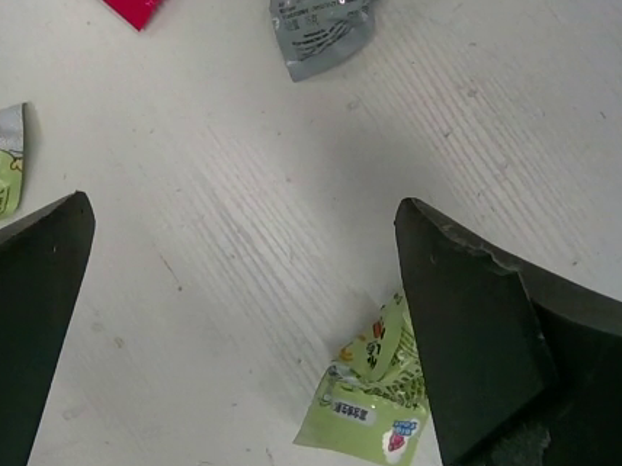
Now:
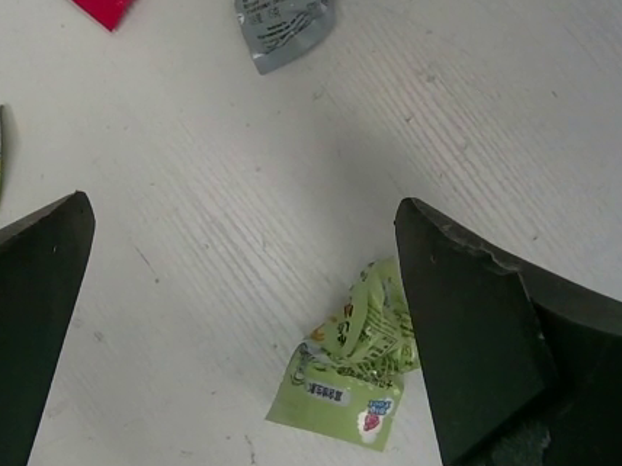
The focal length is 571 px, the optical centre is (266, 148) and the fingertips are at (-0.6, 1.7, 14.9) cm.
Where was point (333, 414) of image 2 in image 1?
[357, 433]
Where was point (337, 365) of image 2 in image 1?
[366, 387]
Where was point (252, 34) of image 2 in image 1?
[287, 40]
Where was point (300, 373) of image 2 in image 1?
[327, 395]
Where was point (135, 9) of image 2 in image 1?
[165, 9]
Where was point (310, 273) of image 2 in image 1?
[338, 289]
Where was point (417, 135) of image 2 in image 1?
[456, 152]
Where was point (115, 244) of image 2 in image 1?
[138, 250]
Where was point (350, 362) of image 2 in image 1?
[380, 384]
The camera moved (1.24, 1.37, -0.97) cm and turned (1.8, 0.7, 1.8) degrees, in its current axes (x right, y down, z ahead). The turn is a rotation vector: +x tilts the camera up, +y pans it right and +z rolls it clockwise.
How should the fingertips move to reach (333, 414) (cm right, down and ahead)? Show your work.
Same point in image 1: (357, 433)
Lens distortion: small
Corrected for the turn = (357, 433) rotated by (-1.8, -0.7, -1.8) degrees = (361, 452)
Disparity in y = 452 - 414 = 38 px
Pixels from centre = 452 - 148 = 304 px
Depth = (focal length * move down - pixels from centre * move ahead) / disparity = (571 * 1.37 - 304 * (-0.97)) / 38 = (782.27 - (-294.88)) / 38 = 1077.15 / 38 = 28.3 cm
Right of the camera ~ 3.4 cm
Down from the camera ~ 13.4 cm
Offset = (right, down, depth) - fingertips = (3.4, 13.4, 28.3) - (-0.6, 1.7, 14.9) = (4.0, 11.7, 13.4) cm
Between the fingers? no
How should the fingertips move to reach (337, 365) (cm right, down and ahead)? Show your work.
Same point in image 1: (366, 387)
Lens distortion: small
Corrected for the turn = (366, 387) rotated by (-1.8, -0.7, -1.8) degrees = (368, 405)
Disparity in y = 405 - 365 = 40 px
Pixels from centre = 405 - 148 = 257 px
Depth = (focal length * move down - pixels from centre * move ahead) / disparity = (571 * 1.37 - 257 * (-0.97)) / 40 = (782.27 - (-249.29)) / 40 = 1031.56 / 40 = 25.8 cm
Right of the camera = (x - centre x) * depth / focal length = (337 - 266) * 25.8 / 571 = 3.2 cm
Down from the camera = (y - centre y) * depth / focal length = (365 - 148) * 25.8 / 571 = 9.8 cm
Offset = (right, down, depth) - fingertips = (3.2, 9.8, 25.8) - (-0.6, 1.7, 14.9) = (3.8, 8.1, 10.9) cm
Between the fingers? no
